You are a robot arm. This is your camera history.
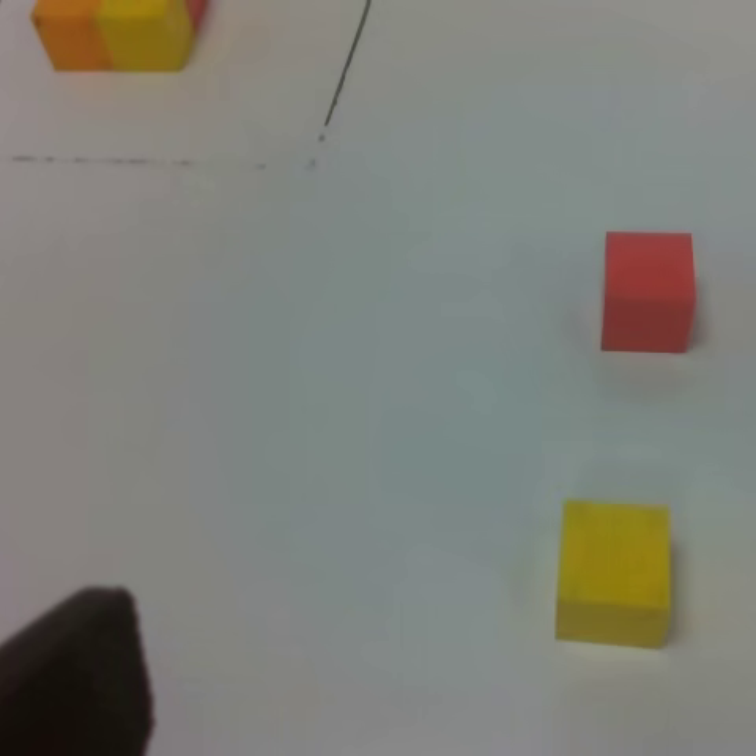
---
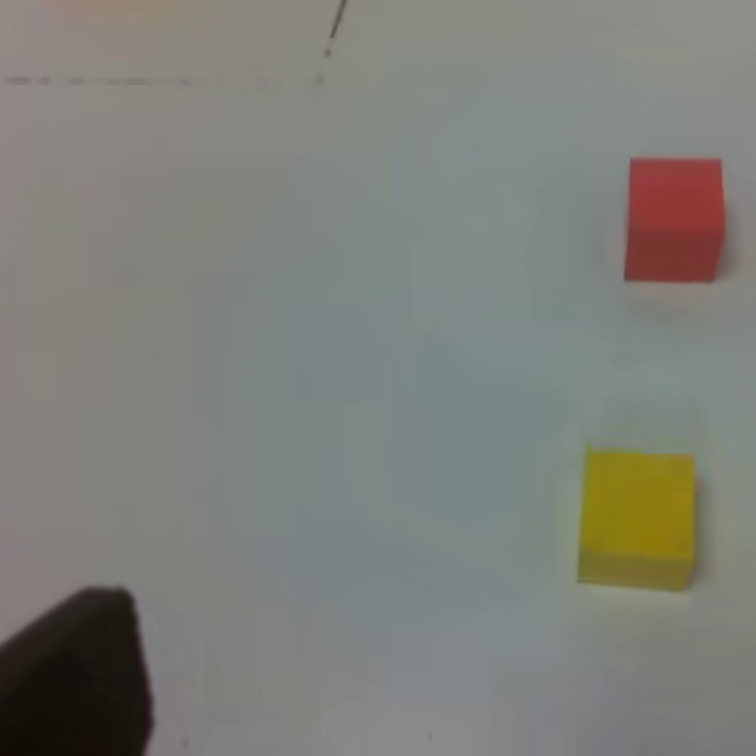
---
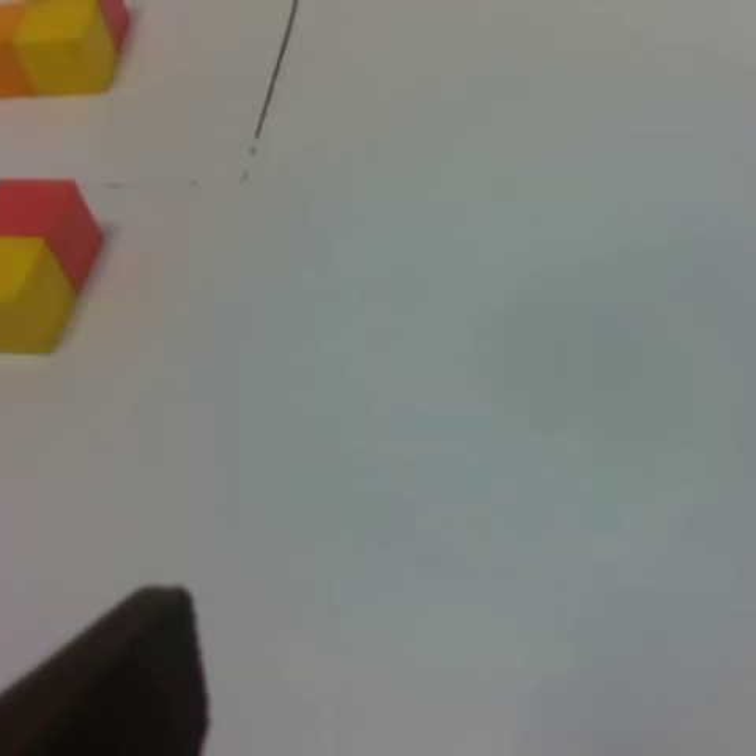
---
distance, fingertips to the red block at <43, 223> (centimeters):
42.5
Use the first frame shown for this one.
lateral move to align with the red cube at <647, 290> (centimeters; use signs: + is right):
6.9
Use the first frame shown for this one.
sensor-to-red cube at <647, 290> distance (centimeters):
42.8
